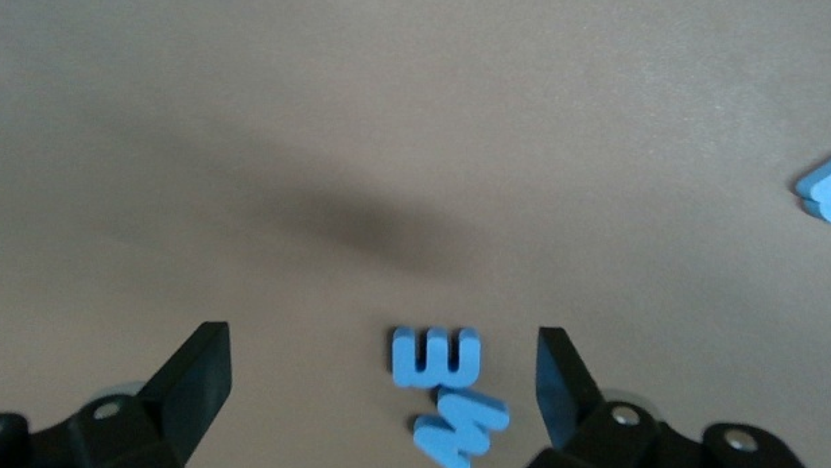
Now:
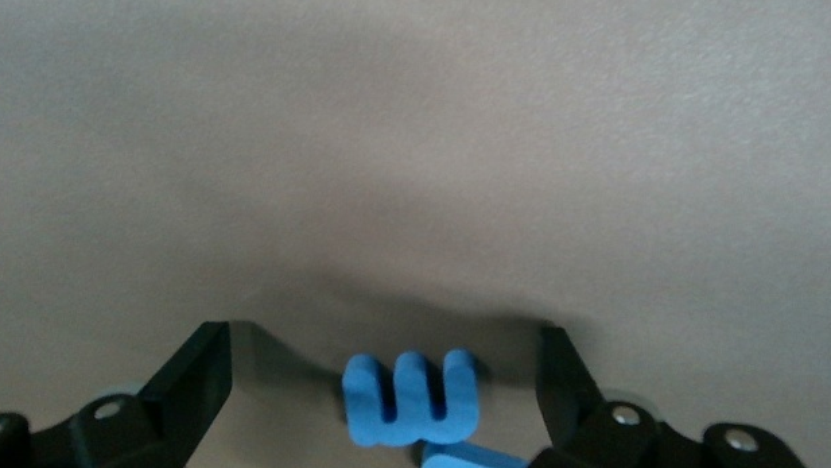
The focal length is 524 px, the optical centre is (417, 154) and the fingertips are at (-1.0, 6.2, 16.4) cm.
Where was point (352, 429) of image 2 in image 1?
[394, 375]
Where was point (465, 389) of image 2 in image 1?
[472, 353]
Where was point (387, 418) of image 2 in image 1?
[419, 369]
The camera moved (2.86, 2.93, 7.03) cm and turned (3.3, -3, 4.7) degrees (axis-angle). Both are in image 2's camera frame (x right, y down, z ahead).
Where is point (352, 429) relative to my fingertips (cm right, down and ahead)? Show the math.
Match in image 1: (394, 375)
Lens distortion: small
Corrected for the turn = (394, 375) rotated by (-3.3, 3, -4.7) degrees = (441, 411)
Parallax in x = 441 - 352 = 89 px
Pixels from centre = 441 - 417 = 24 px
Depth = (focal length · move right - pixels from centre · move ahead) / parallax = (524 · 2.86 - 24 · 7.03) / 89 = (1498.64 - 168.72) / 89 = 1329.92 / 89 = 14.9 cm
Right of the camera = (x - centre x) · depth / focal length = (352 - 417) · 14.9 / 524 = -1.8 cm
Down from the camera = (y - centre y) · depth / focal length = (429 - 154) · 14.9 / 524 = 7.8 cm
Offset = (right, down, depth) - fingertips = (-1.8, 7.8, 14.9) - (-1.0, 6.2, 16.4) = (-0.8, 1.6, -1.5) cm
Would the fingertips close on that exact spot? maybe
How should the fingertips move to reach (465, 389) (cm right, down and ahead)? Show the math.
Match in image 1: (472, 353)
Lens distortion: small
Corrected for the turn = (472, 353) rotated by (-3.3, 3, -4.7) degrees = (520, 384)
Parallax in x = 520 - 465 = 55 px
Pixels from centre = 520 - 417 = 103 px
Depth = (focal length · move right - pixels from centre · move ahead) / parallax = (524 · 2.86 - 103 · 7.03) / 55 = (1498.64 - 724.09) / 55 = 774.55 / 55 = 14.1 cm
Right of the camera = (x - centre x) · depth / focal length = (465 - 417) · 14.1 / 524 = 1.3 cm
Down from the camera = (y - centre y) · depth / focal length = (389 - 154) · 14.1 / 524 = 6.3 cm
Offset = (right, down, depth) - fingertips = (1.3, 6.3, 14.1) - (-1.0, 6.2, 16.4) = (2.3, 0.1, -2.3) cm
Would the fingertips close on that exact spot? maybe
